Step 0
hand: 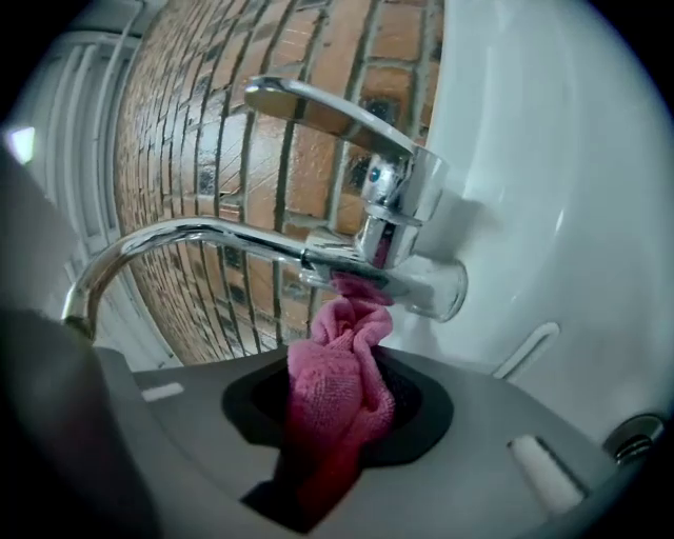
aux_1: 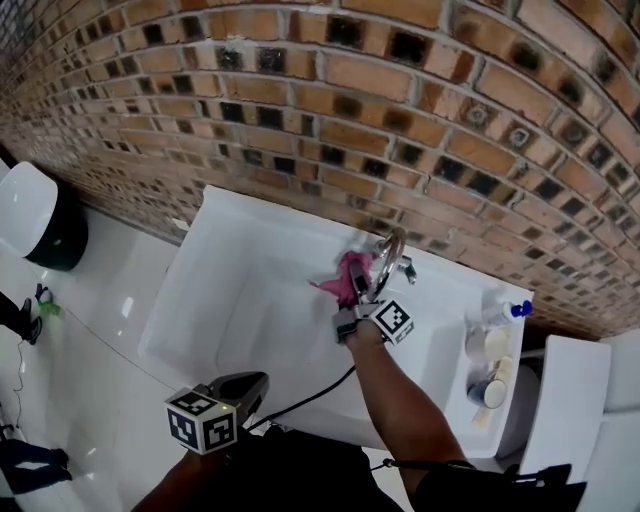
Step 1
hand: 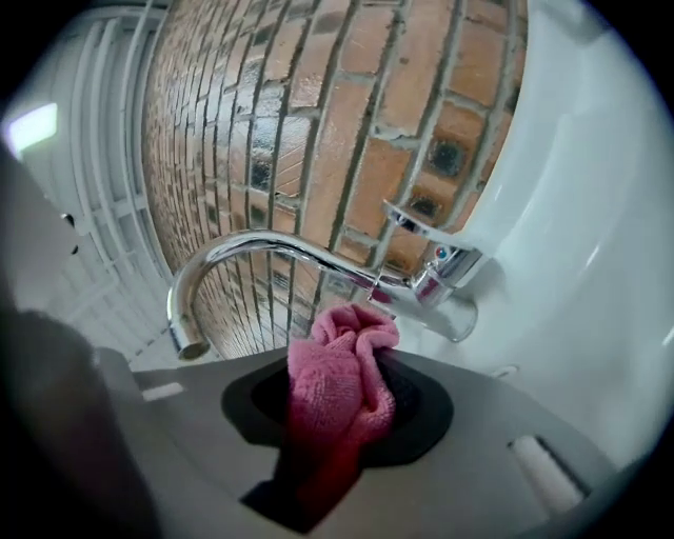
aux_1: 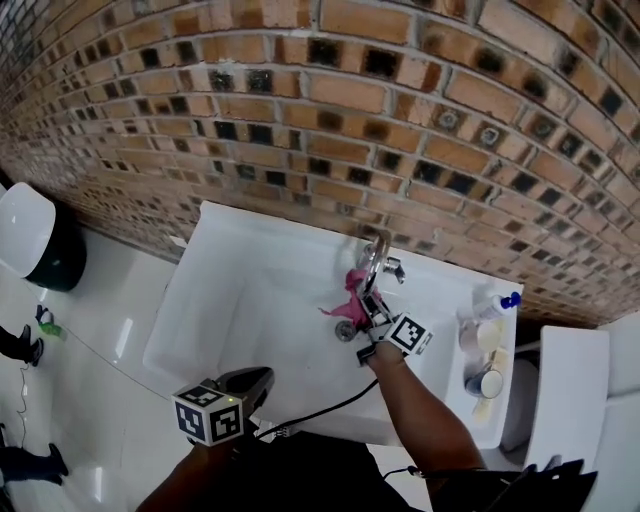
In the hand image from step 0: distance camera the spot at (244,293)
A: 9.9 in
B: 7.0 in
A
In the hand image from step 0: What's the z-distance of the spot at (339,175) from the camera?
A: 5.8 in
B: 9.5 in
A
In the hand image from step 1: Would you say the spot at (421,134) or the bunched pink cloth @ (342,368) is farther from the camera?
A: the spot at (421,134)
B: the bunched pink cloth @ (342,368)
A
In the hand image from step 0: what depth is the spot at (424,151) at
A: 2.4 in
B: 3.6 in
A
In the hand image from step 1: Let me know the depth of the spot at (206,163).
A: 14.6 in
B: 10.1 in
B
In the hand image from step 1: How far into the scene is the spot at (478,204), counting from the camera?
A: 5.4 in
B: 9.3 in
A
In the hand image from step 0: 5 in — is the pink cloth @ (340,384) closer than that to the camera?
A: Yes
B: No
A
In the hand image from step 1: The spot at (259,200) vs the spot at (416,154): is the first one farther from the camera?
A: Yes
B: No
A
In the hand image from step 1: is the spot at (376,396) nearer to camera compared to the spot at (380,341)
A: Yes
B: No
A
